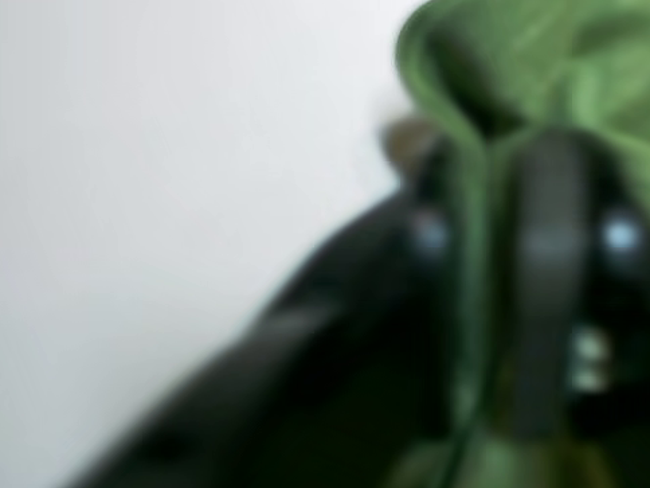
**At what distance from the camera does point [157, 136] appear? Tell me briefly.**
In this image, the depth of point [157, 136] is roughly 13.8 cm.

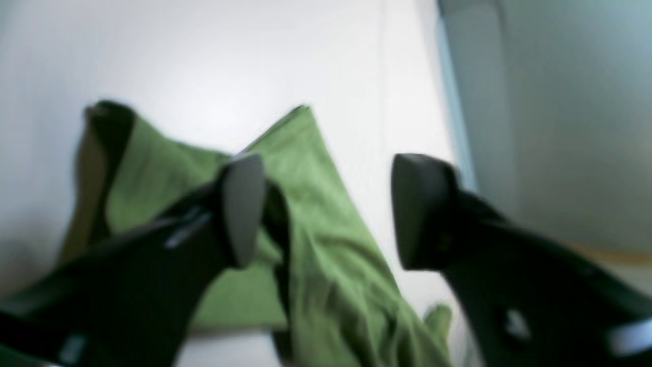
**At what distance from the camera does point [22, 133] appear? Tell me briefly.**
In this image, the depth of point [22, 133] is roughly 13.8 cm.

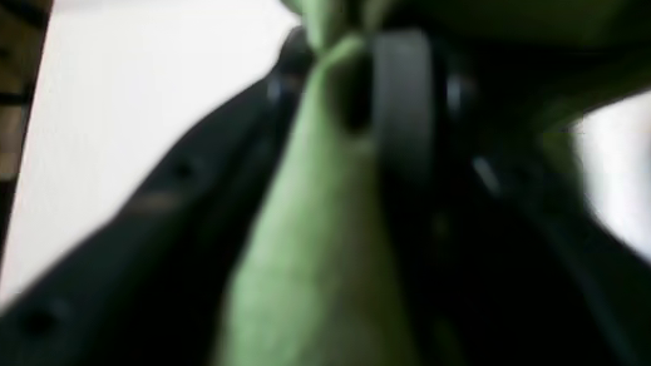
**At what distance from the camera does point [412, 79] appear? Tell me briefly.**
In this image, the depth of point [412, 79] is roughly 9.6 cm.

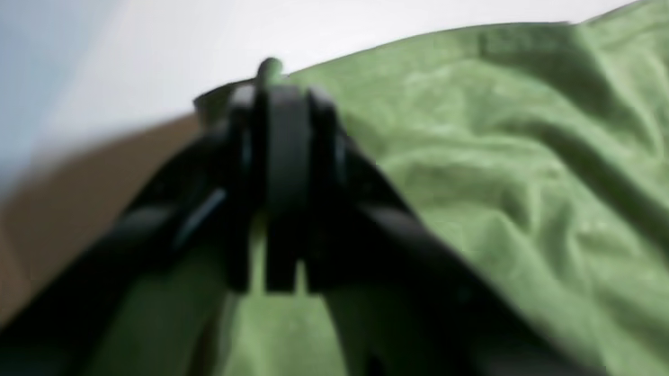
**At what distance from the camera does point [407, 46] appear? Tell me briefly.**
In this image, the depth of point [407, 46] is roughly 24.4 cm.

